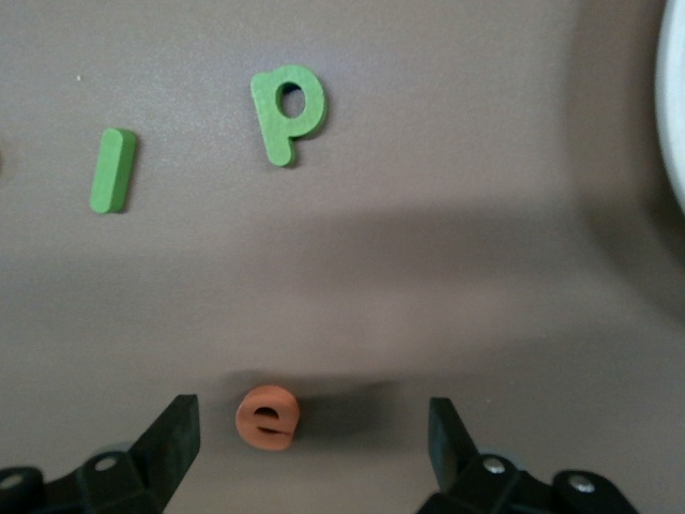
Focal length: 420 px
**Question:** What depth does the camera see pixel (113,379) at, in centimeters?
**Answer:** It's 17.8 centimeters away.

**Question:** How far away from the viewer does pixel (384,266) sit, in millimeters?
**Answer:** Somewhere near 161 millimeters.

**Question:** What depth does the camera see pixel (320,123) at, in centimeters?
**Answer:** About 14.8 centimeters.

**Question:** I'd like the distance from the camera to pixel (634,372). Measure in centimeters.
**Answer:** Somewhere near 16.2 centimeters.

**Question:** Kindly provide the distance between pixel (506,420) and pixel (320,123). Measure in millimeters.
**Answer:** I'd say 140 millimeters.

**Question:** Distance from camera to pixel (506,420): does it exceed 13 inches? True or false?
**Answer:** False

